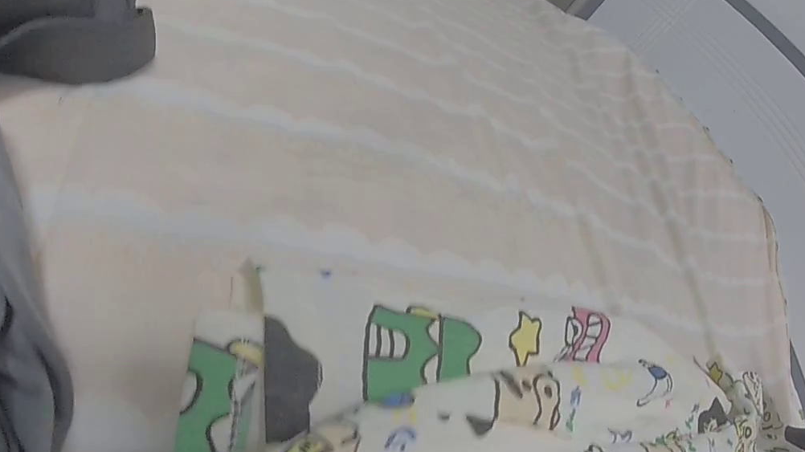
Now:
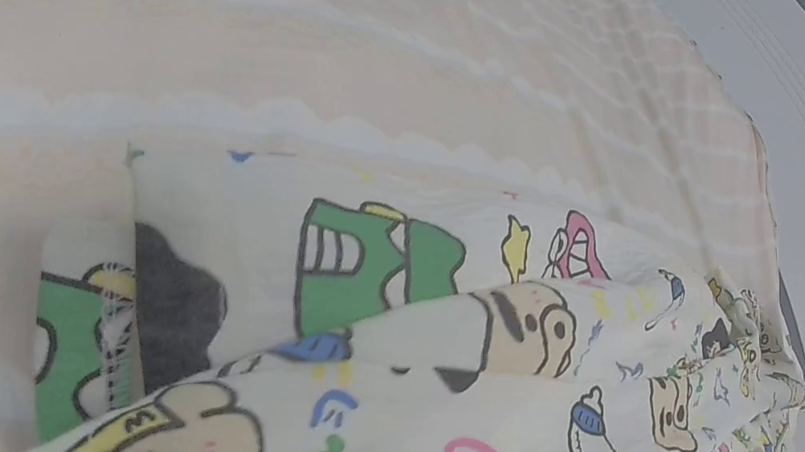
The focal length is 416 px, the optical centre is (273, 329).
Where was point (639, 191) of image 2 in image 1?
[643, 286]
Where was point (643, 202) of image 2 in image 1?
[645, 296]
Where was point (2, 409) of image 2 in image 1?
[133, 447]
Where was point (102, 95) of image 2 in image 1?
[206, 212]
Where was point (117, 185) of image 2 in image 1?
[225, 284]
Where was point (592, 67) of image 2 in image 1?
[605, 168]
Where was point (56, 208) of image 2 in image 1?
[176, 300]
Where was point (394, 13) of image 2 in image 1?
[429, 137]
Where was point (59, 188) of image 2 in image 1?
[177, 285]
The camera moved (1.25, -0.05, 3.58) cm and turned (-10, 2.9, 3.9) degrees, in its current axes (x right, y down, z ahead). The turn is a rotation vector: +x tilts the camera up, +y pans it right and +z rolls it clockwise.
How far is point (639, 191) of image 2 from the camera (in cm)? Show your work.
In image 1: (643, 286)
Lens distortion: too large to triangulate
Estimated depth: about 24.0 cm
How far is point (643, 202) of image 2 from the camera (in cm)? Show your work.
In image 1: (645, 296)
Lens distortion: too large to triangulate
Estimated depth: about 23.5 cm
